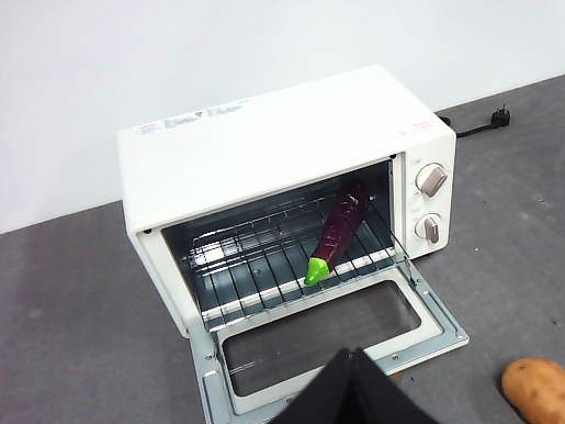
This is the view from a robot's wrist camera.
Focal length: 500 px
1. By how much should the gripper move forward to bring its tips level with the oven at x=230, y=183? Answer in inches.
16.0 in
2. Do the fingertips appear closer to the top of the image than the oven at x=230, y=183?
no
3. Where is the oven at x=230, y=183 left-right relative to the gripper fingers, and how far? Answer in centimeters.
left by 12.5 cm
